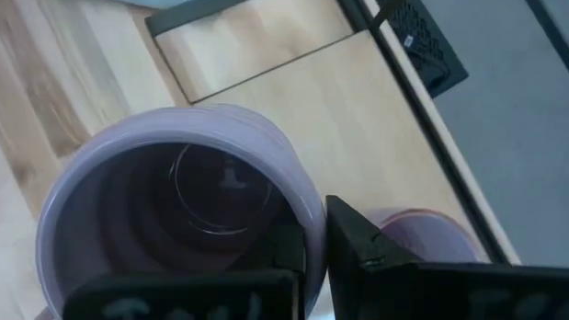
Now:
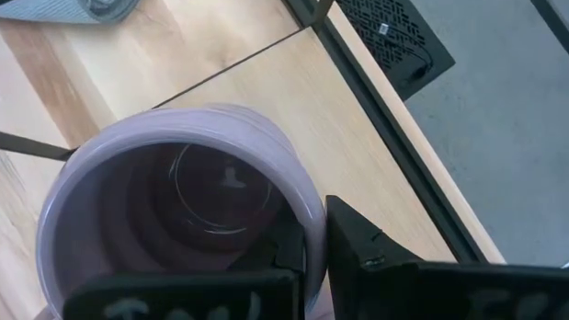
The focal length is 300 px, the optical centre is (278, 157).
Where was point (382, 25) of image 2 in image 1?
[408, 37]
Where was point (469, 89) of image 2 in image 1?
[477, 106]
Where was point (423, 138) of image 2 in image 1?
[443, 124]
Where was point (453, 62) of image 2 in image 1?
[467, 75]
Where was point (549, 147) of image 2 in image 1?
[548, 167]
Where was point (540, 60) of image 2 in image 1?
[546, 84]
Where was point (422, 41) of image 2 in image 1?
[441, 54]
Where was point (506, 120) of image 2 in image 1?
[509, 137]
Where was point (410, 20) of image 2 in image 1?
[431, 35]
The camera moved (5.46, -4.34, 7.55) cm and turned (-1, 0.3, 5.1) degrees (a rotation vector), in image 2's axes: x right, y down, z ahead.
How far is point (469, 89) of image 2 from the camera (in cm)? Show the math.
Match in image 1: (477, 106)
Lens distortion: small
Corrected for the turn = (477, 106) rotated by (1, -0.3, -5.1) degrees = (470, 83)
Parallax in y = 83 - 89 = -6 px, too small to triangulate
Depth ≈ 121.0 cm
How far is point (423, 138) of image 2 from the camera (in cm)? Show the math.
Match in image 1: (443, 124)
Lens distortion: small
Corrected for the turn = (443, 124) rotated by (1, -0.3, -5.1) degrees = (438, 104)
Parallax in y = 104 - 138 = -34 px
Pixels from centre = 104 - 157 = -53 px
Depth = (focal length · move down - pixels from centre · move ahead) / parallax = (300 · (-4.34) - (-53) · 7.55) / (-34) = (-1302 - (-400.15)) / (-34) = -901.85 / (-34) = 26.5 cm
